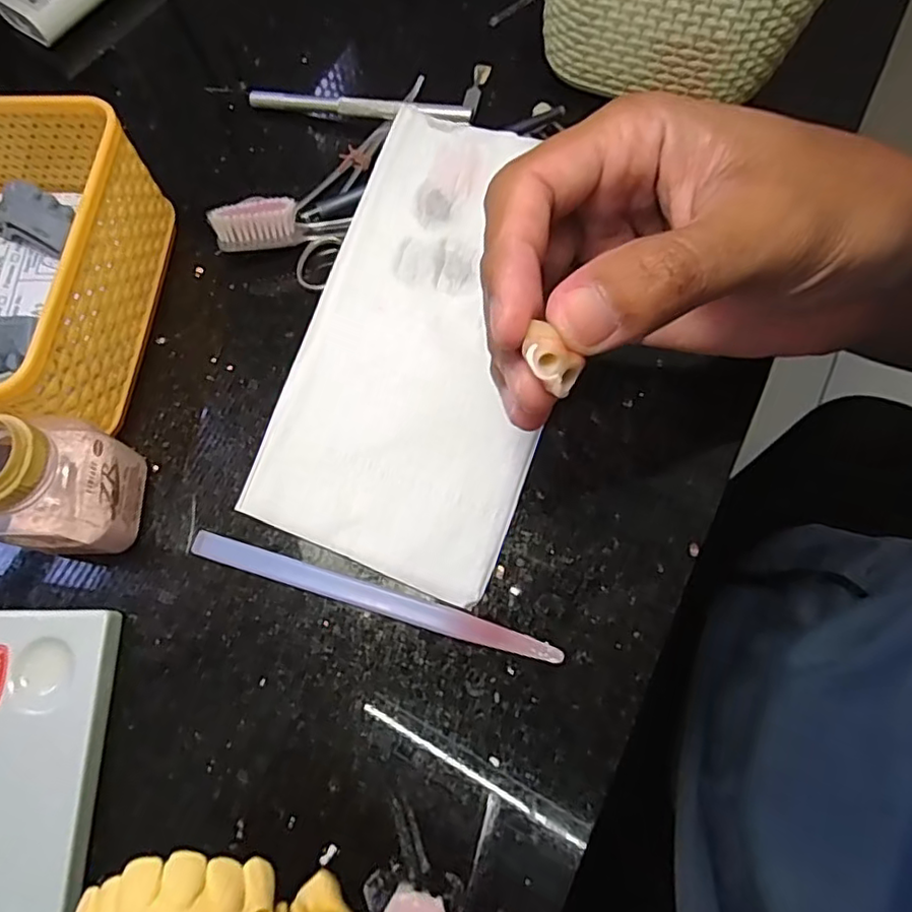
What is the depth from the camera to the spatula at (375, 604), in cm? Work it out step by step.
Edge pixels: (192, 543), (563, 658)
Physical span across the view ≈ 14.1 cm
Apparent span = √((563 - 192)² + (658 - 543)²) = 388 px
Focal length ≈ 610 px
Distance = focal length × physical span / apparent span = 610 × 14.1 / 388 = 22.2 cm
